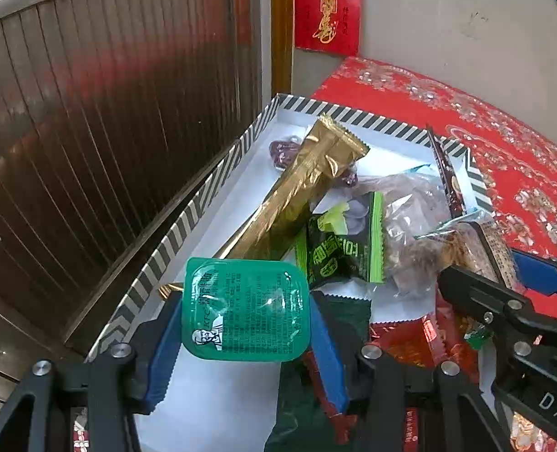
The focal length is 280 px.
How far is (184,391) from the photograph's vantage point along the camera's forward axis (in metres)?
0.12

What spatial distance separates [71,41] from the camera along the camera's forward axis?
19.4 centimetres

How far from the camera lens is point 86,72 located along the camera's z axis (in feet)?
0.77

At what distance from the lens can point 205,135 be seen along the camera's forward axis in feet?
1.76

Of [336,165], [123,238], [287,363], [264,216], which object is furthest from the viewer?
[123,238]

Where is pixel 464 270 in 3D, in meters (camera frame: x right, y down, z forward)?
(0.090, 0.020, 0.111)

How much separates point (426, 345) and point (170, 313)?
134 mm

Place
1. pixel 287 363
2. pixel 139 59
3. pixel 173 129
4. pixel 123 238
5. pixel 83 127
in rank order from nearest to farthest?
1. pixel 287 363
2. pixel 83 127
3. pixel 139 59
4. pixel 123 238
5. pixel 173 129

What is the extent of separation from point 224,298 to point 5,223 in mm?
286

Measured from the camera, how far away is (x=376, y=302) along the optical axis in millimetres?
167

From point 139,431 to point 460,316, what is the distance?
0.19 m

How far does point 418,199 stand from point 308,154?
0.261ft

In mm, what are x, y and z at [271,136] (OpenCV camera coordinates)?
(-6, -92, 277)

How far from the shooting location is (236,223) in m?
0.20

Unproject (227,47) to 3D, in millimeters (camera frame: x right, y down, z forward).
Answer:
(-94, -369, 484)

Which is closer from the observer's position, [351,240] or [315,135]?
[351,240]

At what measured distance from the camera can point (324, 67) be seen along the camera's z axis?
0.68m

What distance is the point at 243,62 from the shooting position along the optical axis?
22.17 inches

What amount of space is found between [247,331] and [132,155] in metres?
0.36

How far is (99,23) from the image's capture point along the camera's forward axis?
0.708ft

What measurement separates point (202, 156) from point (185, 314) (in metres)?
0.50

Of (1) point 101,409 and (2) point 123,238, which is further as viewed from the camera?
(2) point 123,238

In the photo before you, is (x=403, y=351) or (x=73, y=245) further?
(x=73, y=245)
